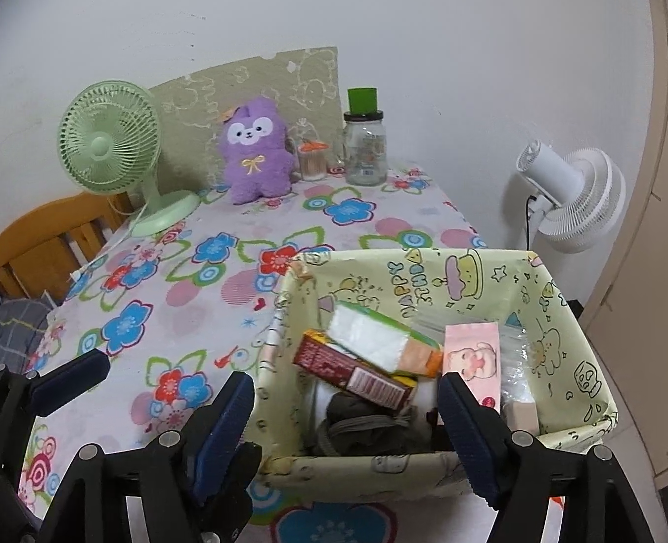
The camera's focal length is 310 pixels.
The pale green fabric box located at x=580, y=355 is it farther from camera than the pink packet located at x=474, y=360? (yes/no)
no

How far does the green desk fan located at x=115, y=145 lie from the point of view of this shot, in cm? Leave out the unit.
37

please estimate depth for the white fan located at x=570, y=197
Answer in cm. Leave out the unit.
52

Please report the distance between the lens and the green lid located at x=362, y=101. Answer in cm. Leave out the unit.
47

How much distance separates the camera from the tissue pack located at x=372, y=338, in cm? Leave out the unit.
16

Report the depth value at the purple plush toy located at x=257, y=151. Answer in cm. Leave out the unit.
52

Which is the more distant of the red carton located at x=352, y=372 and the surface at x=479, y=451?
red carton located at x=352, y=372

